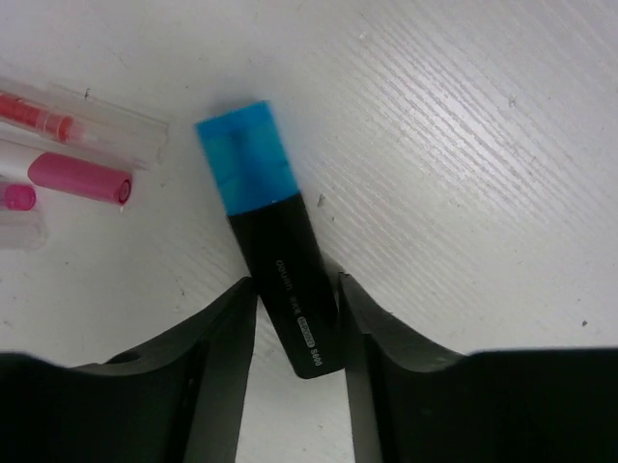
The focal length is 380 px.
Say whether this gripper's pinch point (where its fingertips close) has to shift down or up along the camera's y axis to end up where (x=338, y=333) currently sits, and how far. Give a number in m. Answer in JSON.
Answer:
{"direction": "down", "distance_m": 0.018}

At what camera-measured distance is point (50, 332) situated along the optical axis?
0.160 metres

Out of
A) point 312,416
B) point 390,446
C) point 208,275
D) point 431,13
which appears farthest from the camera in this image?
point 312,416

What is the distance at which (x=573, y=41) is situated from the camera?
0.124 meters

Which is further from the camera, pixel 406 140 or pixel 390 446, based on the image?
pixel 406 140

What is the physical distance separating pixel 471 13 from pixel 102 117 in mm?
129

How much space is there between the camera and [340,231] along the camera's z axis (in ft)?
0.475

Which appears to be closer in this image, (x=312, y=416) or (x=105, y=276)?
(x=105, y=276)

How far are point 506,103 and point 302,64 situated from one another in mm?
71

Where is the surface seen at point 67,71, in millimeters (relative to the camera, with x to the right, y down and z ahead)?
(-83, -55, 128)

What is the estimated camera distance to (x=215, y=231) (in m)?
0.145

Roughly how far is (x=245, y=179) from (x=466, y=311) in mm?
102

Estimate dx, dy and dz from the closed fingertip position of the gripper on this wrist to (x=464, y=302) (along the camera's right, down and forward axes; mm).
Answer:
(67, 8, 5)

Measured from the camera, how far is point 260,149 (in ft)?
0.410

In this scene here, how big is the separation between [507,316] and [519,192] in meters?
0.052

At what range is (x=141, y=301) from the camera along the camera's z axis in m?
0.155

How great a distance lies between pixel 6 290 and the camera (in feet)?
0.505

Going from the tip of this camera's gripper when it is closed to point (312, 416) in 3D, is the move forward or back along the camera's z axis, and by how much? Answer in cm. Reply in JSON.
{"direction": "forward", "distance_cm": 2.3}

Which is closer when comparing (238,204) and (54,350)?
(238,204)

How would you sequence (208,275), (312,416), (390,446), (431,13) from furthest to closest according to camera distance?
(312,416) → (208,275) → (431,13) → (390,446)

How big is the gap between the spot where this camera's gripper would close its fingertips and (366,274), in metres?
0.027

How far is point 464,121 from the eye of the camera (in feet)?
0.433

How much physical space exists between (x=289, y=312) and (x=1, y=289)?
119 millimetres

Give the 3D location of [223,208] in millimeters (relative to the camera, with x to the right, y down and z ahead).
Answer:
(-33, -10, 142)

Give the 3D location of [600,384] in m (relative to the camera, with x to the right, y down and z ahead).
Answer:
(0.024, 0.013, 0.032)

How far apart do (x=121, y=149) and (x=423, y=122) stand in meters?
0.107

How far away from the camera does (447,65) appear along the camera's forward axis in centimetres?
12.7
